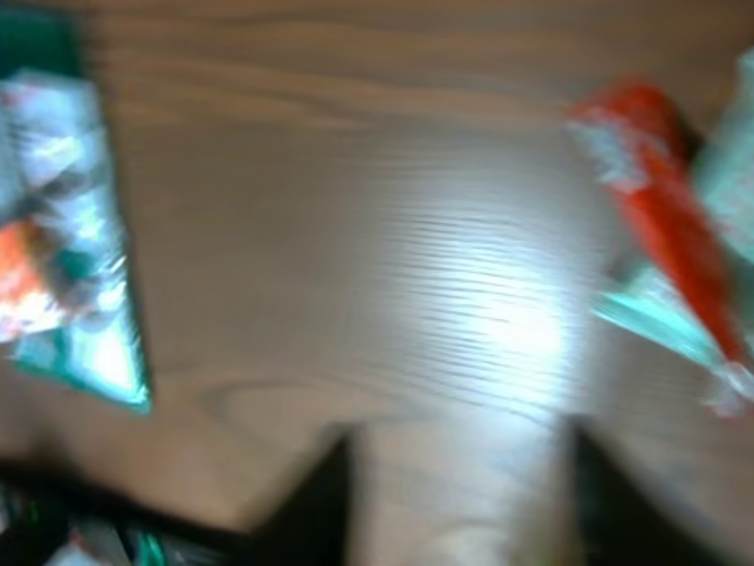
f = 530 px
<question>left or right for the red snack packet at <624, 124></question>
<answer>Confirmed: right.</answer>
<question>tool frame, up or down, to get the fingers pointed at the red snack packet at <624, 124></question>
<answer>Go up.</answer>
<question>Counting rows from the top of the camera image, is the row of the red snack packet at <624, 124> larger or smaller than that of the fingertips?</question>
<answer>The row number is smaller for the red snack packet at <624, 124>.</answer>
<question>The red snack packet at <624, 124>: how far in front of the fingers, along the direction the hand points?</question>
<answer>Roughly 15.5cm ahead of the tips.</answer>
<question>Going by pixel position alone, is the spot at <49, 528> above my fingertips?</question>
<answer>No.</answer>
